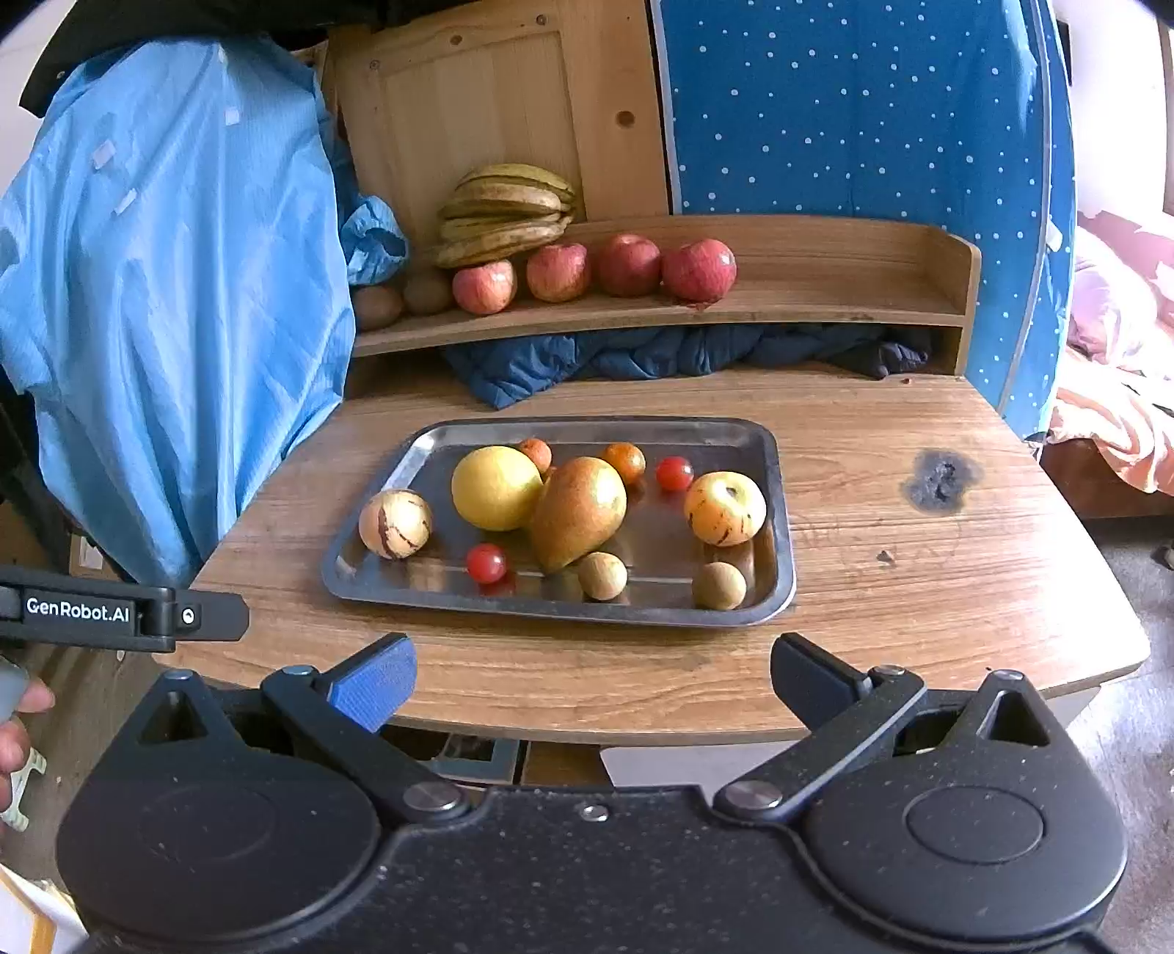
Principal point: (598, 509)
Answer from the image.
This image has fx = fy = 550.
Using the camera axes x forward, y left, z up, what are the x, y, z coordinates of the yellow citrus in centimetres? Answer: (34.0, 6.1, 1.0)
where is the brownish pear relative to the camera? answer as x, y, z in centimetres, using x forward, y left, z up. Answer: (31.6, 1.0, -0.3)
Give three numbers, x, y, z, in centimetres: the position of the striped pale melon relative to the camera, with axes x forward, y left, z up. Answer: (33.6, 12.7, -1.2)
